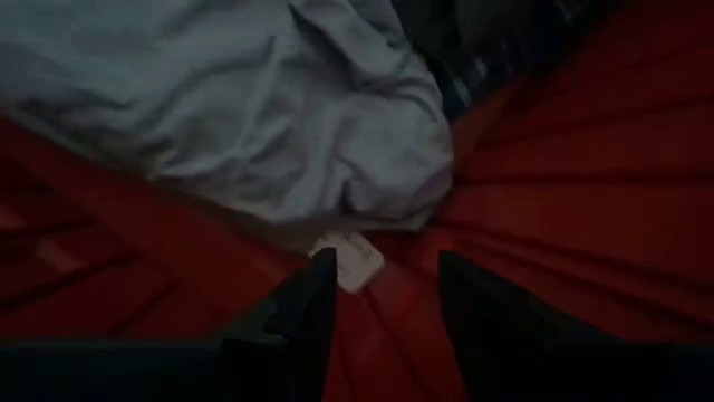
As the picture shows it, must the fabric at x=261, y=102 be moved right or left so that it lines up with the unmoving gripper?
right
Which side should the gripper move toward to decrease its distance from the white label at x=358, y=258?
left
From the fabric at x=261, y=102, which vertical direction in the image leads to the white label at x=358, y=258? Say up or down.
down
